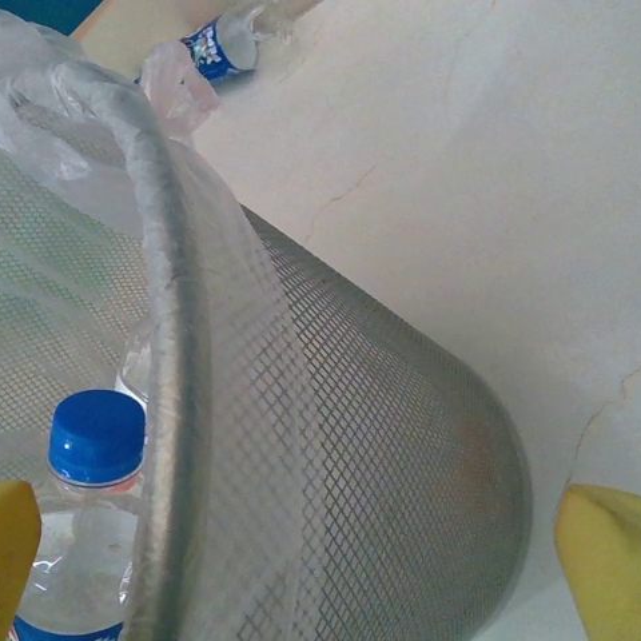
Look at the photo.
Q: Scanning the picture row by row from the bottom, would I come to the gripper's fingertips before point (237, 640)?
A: No.
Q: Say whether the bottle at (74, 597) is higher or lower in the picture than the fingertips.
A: Lower.
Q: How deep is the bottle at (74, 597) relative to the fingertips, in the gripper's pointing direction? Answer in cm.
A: Around 4.4 cm.
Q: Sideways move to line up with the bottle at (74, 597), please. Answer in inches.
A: 2.9 in to the left.
